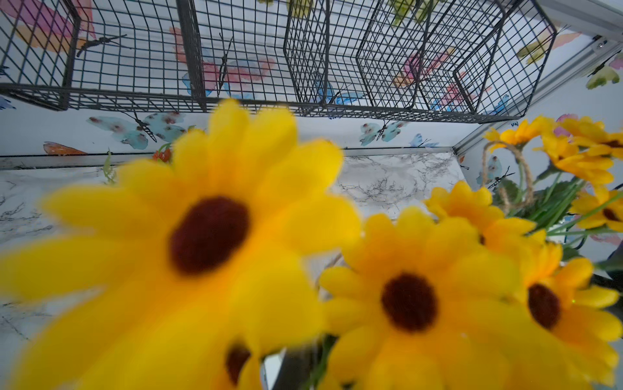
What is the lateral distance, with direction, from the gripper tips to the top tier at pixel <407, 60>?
Close to 17.0 centimeters to the right.
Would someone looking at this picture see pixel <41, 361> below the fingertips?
Yes.
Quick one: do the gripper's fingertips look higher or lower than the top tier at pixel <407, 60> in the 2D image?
In the 2D image, the gripper's fingertips appear lower than the top tier at pixel <407, 60>.
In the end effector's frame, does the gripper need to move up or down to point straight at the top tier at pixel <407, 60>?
You'd move up.
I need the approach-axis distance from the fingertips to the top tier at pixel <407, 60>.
39.8 centimeters forward.
